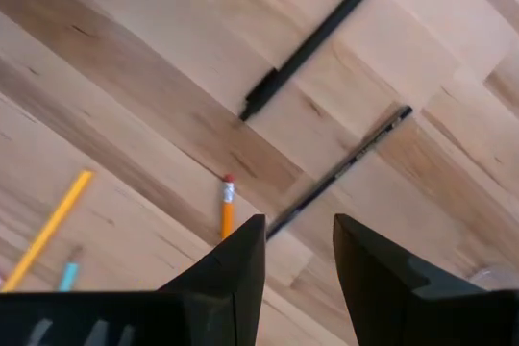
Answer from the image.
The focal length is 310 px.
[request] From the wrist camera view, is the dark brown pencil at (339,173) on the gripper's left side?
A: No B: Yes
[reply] A
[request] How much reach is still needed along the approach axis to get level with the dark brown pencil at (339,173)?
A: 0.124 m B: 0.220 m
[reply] A
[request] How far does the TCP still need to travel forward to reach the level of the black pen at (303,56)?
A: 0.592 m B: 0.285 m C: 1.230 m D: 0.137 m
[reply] D
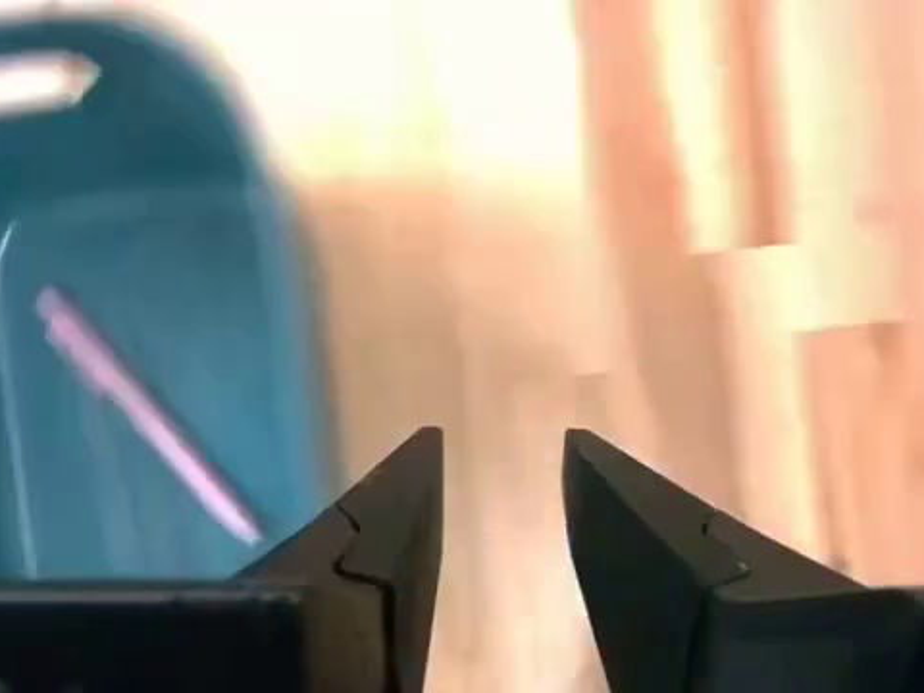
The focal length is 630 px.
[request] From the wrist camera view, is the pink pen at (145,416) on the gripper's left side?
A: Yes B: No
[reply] A
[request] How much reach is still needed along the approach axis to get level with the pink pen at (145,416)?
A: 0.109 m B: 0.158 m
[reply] B
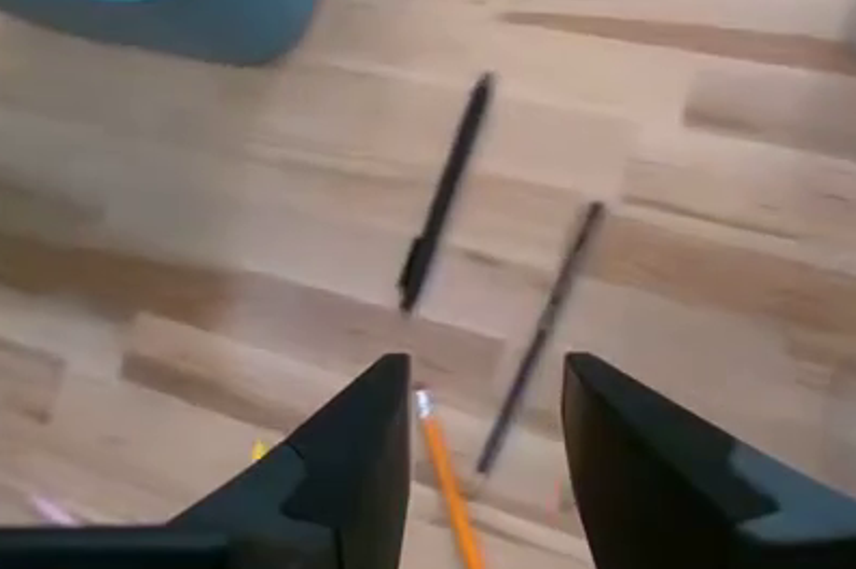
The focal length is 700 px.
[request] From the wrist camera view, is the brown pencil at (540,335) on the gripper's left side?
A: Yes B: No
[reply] B
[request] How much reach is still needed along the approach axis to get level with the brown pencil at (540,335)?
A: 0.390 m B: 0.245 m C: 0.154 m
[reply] B
